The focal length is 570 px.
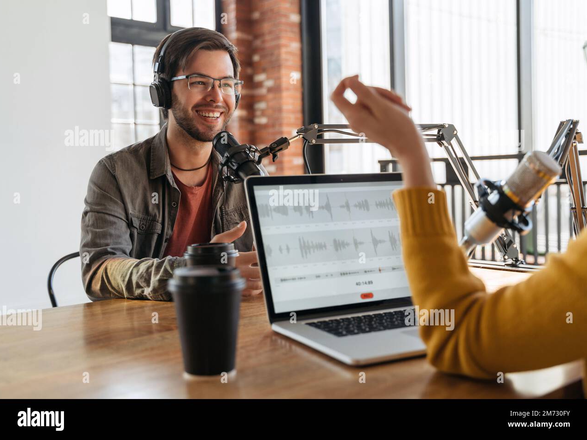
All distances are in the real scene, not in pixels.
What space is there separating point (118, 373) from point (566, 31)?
4.15 metres

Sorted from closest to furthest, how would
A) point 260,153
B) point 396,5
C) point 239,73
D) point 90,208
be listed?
point 260,153
point 90,208
point 239,73
point 396,5

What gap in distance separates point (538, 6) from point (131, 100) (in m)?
3.04

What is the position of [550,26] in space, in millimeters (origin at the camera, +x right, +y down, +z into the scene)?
(1804, -1363, 3976)

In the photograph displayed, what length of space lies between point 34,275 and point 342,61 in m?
3.03

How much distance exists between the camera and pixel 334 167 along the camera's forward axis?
498 cm

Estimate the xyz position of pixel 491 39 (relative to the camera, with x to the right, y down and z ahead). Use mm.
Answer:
(1481, -1348, 4234)

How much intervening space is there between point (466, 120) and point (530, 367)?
4100 millimetres

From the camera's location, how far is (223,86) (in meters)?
1.73

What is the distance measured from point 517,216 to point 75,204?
349cm

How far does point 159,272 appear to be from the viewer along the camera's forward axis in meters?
1.17

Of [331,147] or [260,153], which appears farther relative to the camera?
[331,147]

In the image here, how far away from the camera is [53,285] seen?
11.8 ft

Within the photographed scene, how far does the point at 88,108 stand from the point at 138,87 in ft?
2.14

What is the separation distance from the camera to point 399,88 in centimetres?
465

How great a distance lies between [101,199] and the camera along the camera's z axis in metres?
1.46

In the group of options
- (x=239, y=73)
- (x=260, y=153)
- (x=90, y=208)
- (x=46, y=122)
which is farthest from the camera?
(x=46, y=122)

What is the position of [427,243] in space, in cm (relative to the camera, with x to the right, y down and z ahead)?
(16, 3, 69)

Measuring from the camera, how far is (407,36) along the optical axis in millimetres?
4617

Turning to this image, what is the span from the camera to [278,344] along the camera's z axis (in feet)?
2.70

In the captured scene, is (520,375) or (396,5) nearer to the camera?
(520,375)

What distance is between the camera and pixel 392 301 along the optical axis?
1010 mm
